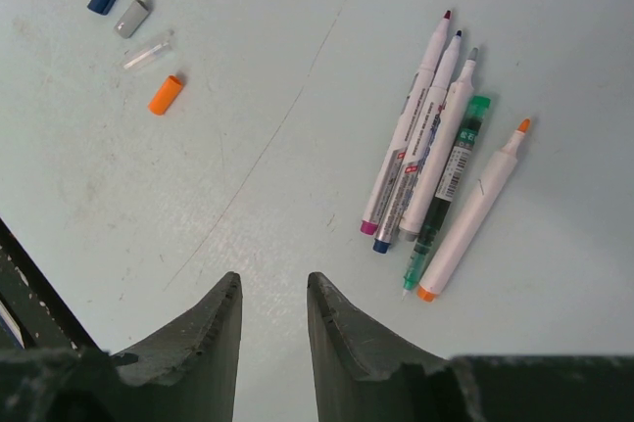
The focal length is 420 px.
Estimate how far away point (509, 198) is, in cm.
23.1
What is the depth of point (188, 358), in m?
0.076
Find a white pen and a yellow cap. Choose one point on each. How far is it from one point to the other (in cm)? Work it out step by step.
White pen: at (422, 133), depth: about 23.9 cm
Yellow cap: at (425, 295), depth: about 24.5 cm
Gap across the image: about 9.3 cm
Depth gap = 24.5 - 23.9 = 0.6 cm
Straight-line distance = sqrt(gap across the image^2 + depth gap^2) = sqrt(9.3^2 + 0.6^2) = 9.3 cm
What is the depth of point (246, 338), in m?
0.311
